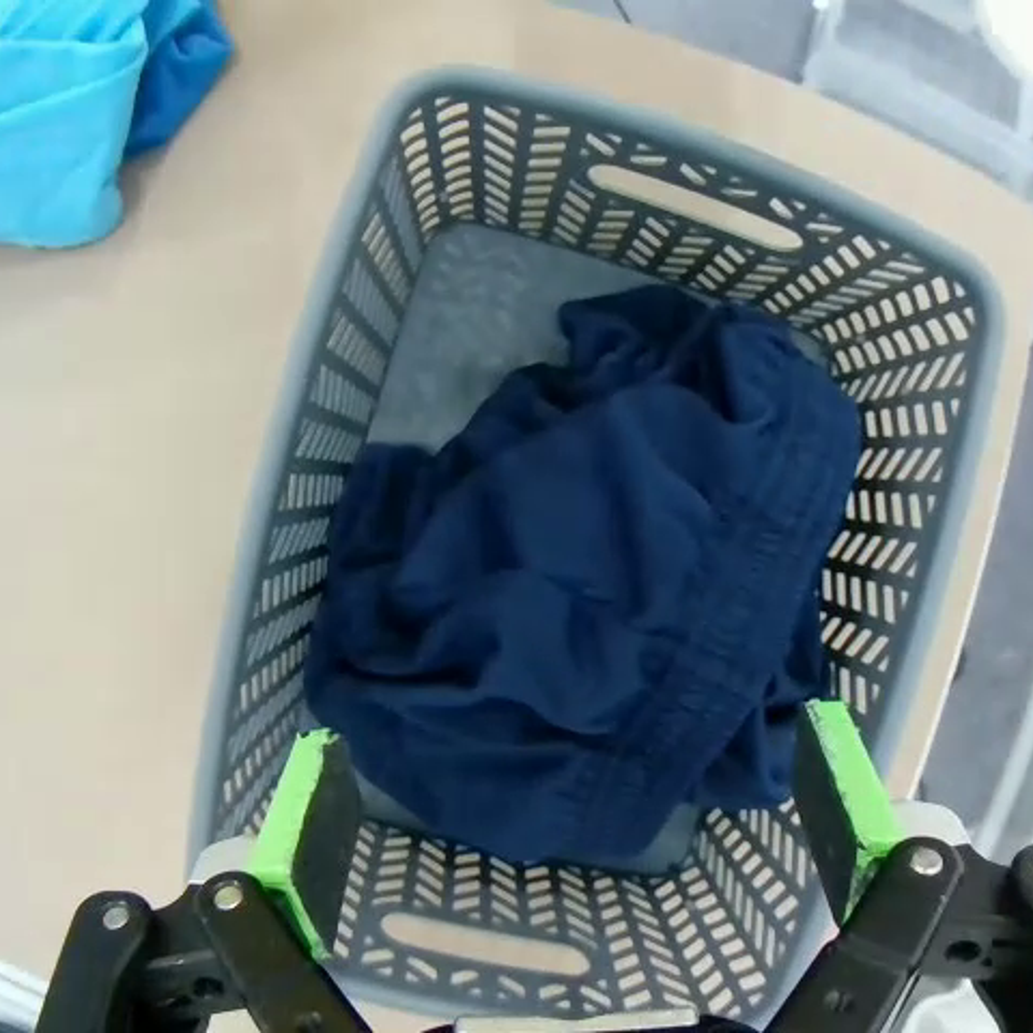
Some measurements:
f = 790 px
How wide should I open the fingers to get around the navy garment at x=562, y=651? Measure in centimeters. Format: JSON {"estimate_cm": 18.5}
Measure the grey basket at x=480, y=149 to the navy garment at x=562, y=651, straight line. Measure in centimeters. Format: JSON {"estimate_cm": 17.7}
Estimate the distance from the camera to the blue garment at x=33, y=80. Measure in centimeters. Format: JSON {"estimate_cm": 21.4}
